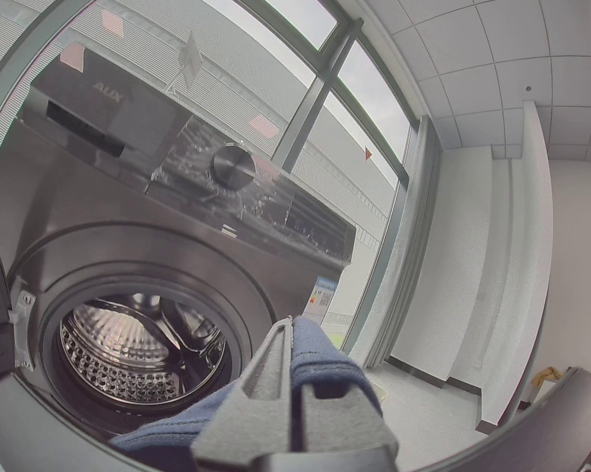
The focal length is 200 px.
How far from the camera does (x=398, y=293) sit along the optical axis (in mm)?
1795

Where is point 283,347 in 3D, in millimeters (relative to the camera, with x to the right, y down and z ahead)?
(-4, 42, 72)

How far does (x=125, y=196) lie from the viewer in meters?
0.188

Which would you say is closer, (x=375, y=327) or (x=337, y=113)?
(x=337, y=113)

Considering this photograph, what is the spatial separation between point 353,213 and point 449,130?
73.64 inches

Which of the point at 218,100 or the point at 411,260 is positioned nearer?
the point at 218,100

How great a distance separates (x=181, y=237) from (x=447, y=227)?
262.3cm

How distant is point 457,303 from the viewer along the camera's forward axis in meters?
1.751

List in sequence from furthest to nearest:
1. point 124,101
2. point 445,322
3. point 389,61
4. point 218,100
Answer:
point 445,322, point 389,61, point 218,100, point 124,101

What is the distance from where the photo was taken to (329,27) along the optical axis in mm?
1174

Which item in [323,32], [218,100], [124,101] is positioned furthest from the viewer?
[323,32]

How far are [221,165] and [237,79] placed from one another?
3.468 ft

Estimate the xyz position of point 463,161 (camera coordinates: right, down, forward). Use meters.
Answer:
(2.178, -0.908, 2.070)

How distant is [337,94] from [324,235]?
139.1cm

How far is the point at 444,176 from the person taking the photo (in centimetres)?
221.6

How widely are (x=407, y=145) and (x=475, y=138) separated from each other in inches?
38.51

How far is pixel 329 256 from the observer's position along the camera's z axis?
1.233 ft

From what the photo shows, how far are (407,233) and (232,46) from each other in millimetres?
2011

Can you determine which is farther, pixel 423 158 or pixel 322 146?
pixel 423 158

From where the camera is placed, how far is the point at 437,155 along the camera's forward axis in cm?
217.2

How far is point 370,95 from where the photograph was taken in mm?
1529

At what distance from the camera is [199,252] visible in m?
0.255

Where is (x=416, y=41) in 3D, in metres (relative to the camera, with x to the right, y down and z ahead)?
(1.115, -1.721, 1.173)
